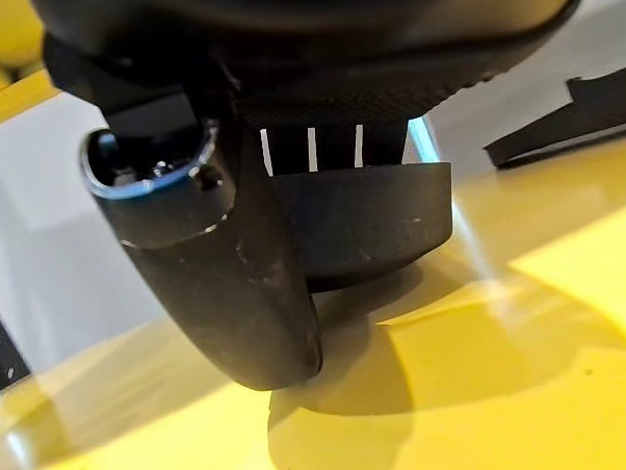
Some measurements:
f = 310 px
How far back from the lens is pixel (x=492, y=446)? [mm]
67 millimeters
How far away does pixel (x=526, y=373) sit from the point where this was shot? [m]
0.080 meters
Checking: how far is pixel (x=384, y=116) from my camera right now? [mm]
96 millimeters
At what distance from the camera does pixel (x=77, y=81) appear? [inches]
2.2 inches
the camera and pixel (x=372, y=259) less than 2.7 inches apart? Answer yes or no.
no
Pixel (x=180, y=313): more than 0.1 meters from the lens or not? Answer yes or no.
no
